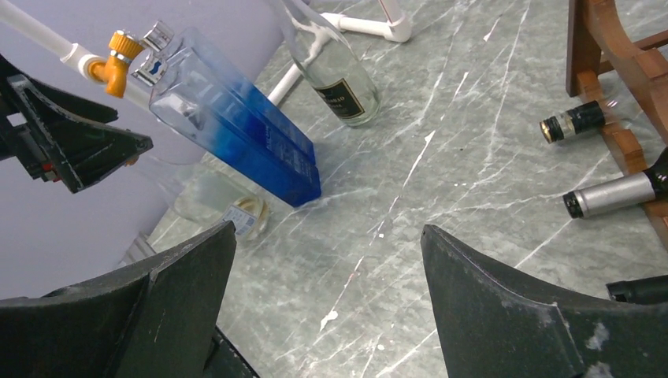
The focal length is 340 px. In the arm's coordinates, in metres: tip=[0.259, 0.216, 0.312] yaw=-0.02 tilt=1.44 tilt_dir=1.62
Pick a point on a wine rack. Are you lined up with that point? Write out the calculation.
Wine rack: pixel (600, 35)
Going straight down, the gripper lands at: (473, 329)
Error right in the image ≈ 0.184 m
Error up in the image ≈ 0.218 m
Image right, in the arm's axes = (cos(yaw), sin(yaw)) = (cos(-0.02), sin(-0.02)) = (1.000, -0.020)
Image up, in the arm's axes = (-sin(yaw), cos(yaw)) = (0.020, 1.000)
Move = error right × image right + error up × image up = 0.184 × (1.000, -0.020) + 0.218 × (0.020, 1.000) = (0.188, 0.214) m
Goal = tip + move = (0.259, 0.216) + (0.188, 0.214) = (0.447, 0.430) m
Length of the move = √(0.188² + 0.214²) = 0.285 m
Lined up (within 0.02 m)? 0.285 ≥ 0.02, so no
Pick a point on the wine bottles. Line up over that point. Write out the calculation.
Wine bottles: pixel (610, 194)
Going straight down, the gripper lands at: (473, 329)
Error right in the image ≈ 0.158 m
Error up in the image ≈ 0.102 m
Image right, in the arm's axes = (cos(yaw), sin(yaw)) = (cos(-0.02), sin(-0.02)) = (1.000, -0.020)
Image up, in the arm's axes = (-sin(yaw), cos(yaw)) = (0.020, 1.000)
Move = error right × image right + error up × image up = 0.158 × (1.000, -0.020) + 0.102 × (0.020, 1.000) = (0.160, 0.099) m
Goal = tip + move = (0.259, 0.216) + (0.160, 0.099) = (0.419, 0.315) m
Length of the move = √(0.160² + 0.099²) = 0.188 m
Lined up already (within 0.02 m)? 0.188 ≥ 0.02, so no
